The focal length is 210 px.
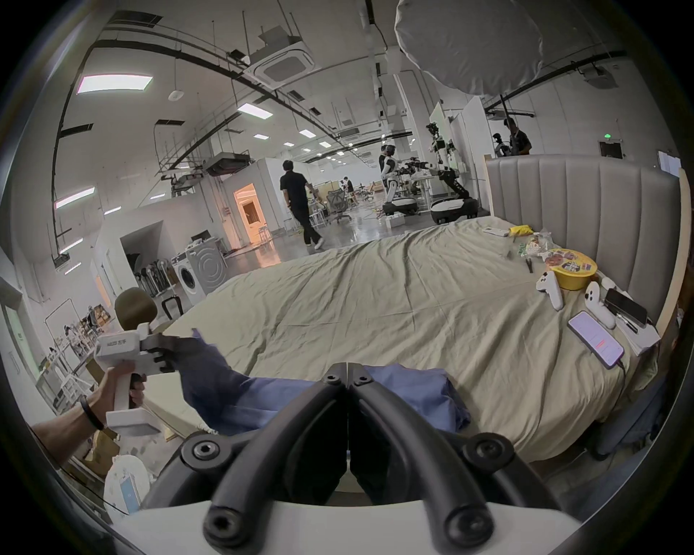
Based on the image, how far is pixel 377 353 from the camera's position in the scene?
42.1 centimetres

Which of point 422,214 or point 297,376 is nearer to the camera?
point 297,376

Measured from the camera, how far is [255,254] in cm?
542.1

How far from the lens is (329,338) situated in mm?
513

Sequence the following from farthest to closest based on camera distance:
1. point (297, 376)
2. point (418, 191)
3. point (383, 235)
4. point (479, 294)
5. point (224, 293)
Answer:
point (418, 191) → point (383, 235) → point (224, 293) → point (479, 294) → point (297, 376)

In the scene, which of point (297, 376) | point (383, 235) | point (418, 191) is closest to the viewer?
point (297, 376)

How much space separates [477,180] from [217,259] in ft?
14.432

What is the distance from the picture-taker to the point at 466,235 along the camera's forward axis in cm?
88.1

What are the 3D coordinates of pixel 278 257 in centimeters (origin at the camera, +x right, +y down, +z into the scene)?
(-147.1, -43.4, 418.1)

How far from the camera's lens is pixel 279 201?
6973 millimetres

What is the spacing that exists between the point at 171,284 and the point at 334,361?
781.6 centimetres

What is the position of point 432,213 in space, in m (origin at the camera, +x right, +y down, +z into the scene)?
(1.268, -0.953, 2.784)

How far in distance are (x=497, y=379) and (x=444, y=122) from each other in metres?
4.314

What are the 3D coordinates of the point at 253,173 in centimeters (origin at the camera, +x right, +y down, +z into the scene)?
(-355.6, -390.8, 658.7)

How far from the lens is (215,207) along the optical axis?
6.565 m

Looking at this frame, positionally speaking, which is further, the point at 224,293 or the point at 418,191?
the point at 418,191

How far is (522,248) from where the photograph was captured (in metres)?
0.585

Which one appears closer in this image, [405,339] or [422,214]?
[405,339]

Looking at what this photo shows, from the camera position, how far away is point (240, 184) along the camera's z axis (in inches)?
267.47

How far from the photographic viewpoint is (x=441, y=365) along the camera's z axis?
0.338 meters

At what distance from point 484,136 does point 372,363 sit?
10.209ft

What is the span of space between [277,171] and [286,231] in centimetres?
238.7

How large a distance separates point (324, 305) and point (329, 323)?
4.20 inches
